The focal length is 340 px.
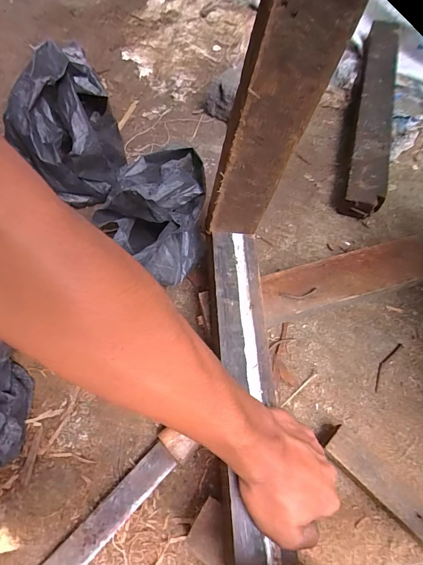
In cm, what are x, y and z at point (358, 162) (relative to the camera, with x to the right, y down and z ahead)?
(22.5, -18.4, 52.7)

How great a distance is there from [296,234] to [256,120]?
0.25 metres

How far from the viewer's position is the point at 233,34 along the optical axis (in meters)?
0.79

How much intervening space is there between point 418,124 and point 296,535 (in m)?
0.65

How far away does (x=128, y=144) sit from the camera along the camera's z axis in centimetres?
62.8

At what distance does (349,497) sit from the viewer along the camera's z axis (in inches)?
14.15

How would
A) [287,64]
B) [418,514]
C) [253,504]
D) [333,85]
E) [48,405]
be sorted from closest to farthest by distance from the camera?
[287,64]
[253,504]
[418,514]
[48,405]
[333,85]

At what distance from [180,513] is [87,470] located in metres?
0.11

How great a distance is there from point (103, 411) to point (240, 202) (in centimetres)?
29.0

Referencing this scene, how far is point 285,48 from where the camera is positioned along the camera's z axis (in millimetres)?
238

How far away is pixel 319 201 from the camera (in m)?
0.54

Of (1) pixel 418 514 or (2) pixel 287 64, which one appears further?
(1) pixel 418 514

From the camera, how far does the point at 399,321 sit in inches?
17.70

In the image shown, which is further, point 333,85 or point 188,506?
point 333,85

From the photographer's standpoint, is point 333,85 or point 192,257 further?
point 333,85

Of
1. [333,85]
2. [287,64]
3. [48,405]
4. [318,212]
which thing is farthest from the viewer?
[333,85]

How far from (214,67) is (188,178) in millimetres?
474

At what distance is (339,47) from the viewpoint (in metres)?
0.24

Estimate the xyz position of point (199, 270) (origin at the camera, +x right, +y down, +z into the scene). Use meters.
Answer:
(-0.017, -0.018, 0.500)

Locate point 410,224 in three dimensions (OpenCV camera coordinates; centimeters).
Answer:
(30.4, -8.8, 52.2)

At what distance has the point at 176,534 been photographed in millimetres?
349

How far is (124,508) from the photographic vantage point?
1.146 ft

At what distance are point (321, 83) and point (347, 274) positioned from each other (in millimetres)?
237
